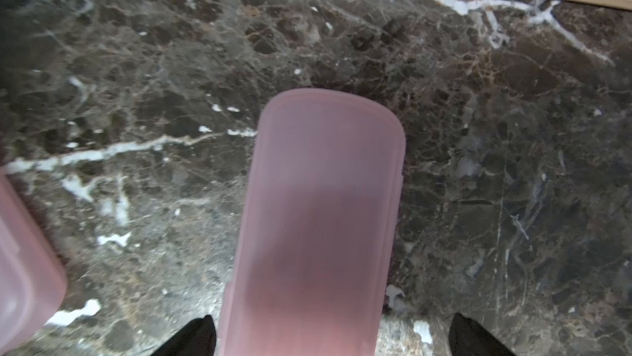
**Question:** Is the gripper's aim off the outer pink case located at (304,292) by no more than 1.4 cm? Yes or no?
**Answer:** No.

**Question:** Robot self-check: advance 8.4 cm in gripper direction; still short of the outer pink case located at (304,292)? Yes or no?
**Answer:** No.

